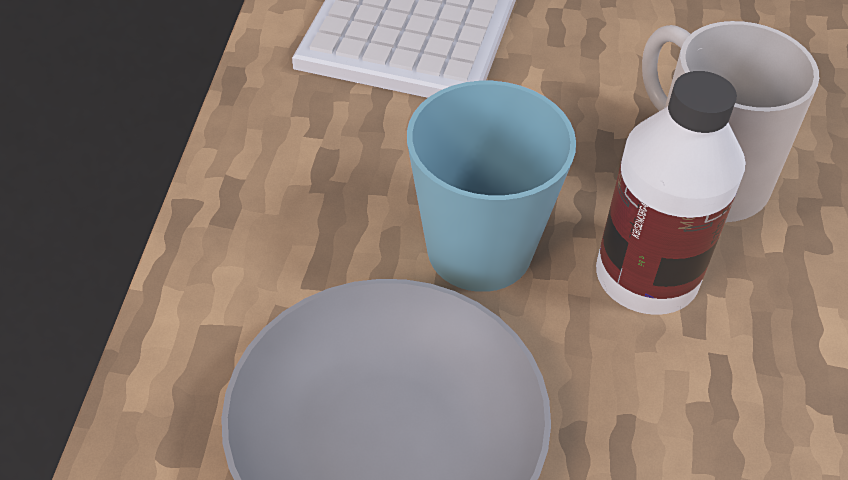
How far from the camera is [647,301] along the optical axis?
56.4cm

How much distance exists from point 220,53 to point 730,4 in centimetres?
122.8

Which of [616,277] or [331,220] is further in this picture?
[331,220]

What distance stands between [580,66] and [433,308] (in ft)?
0.823

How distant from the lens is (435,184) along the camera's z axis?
0.508 m

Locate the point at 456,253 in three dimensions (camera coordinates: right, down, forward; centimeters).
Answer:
(1.8, 0.7, 55.1)

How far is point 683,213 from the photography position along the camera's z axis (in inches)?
19.91

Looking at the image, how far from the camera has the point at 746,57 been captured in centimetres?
61.1

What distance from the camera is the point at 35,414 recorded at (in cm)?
134.1

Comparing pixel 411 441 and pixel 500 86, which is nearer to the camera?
pixel 411 441

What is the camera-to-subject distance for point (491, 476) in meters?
0.494

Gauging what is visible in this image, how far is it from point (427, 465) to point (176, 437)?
0.129 metres

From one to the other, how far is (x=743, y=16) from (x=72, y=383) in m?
1.016

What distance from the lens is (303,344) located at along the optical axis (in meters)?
0.535

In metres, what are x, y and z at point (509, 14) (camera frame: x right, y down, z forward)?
(0.062, -0.164, 0.735)

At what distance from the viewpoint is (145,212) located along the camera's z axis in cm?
157.3

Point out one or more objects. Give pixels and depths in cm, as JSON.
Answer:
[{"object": "bottle", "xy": [672, 198], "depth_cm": 50.0}]

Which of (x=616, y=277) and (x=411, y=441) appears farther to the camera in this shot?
(x=616, y=277)
